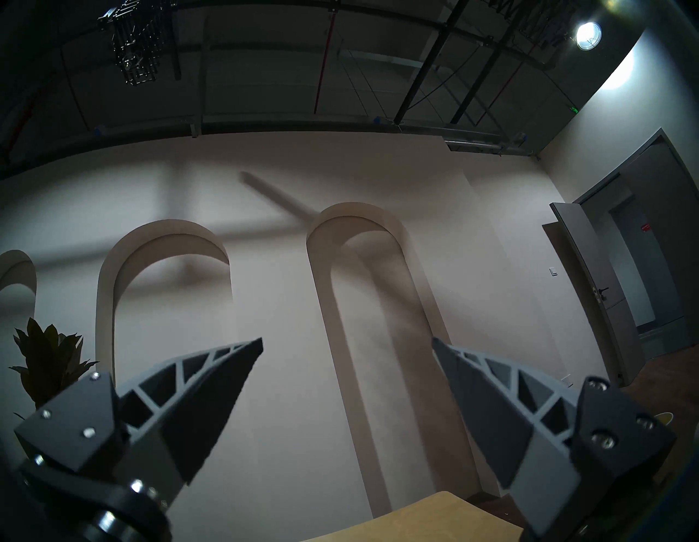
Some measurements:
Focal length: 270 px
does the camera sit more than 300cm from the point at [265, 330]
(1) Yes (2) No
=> (2)
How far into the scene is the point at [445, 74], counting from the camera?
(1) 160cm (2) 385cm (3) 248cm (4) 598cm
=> (2)
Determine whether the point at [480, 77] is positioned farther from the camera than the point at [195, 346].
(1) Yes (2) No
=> (1)
